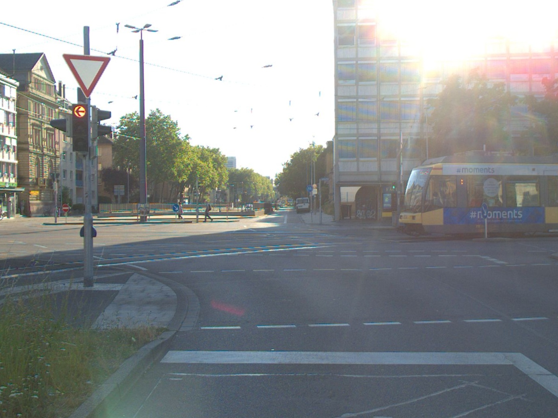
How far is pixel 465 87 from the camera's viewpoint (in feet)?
177

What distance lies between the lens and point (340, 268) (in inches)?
604

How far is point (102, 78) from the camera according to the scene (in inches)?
466

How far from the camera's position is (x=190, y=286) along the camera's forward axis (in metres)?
12.1

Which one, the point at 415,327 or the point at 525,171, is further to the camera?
the point at 525,171

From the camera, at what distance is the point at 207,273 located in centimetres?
1420

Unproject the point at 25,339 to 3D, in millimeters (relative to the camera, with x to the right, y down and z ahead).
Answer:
(-1991, 974, 5179)

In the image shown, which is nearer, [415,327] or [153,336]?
[153,336]

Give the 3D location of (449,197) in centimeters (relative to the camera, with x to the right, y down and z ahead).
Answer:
(689, -42, 2610)

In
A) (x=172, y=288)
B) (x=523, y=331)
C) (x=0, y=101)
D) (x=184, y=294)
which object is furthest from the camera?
(x=0, y=101)

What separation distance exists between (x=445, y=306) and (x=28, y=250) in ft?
54.2

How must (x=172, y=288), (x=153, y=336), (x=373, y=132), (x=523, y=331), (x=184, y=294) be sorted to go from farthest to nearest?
(x=373, y=132), (x=172, y=288), (x=184, y=294), (x=523, y=331), (x=153, y=336)

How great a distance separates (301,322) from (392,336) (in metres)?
1.35

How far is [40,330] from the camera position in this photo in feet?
18.8

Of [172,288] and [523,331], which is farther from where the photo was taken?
[172,288]

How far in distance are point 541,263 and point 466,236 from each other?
434 inches

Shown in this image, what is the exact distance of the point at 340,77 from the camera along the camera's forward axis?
5515 cm

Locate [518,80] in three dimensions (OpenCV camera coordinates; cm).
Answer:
(2003, -1019, 5356)

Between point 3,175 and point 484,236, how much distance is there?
6829 centimetres

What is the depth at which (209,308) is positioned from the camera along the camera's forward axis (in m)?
9.46

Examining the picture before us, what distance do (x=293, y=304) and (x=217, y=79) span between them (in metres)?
12.1

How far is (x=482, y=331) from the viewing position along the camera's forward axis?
7707mm

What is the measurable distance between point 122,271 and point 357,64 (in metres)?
43.6
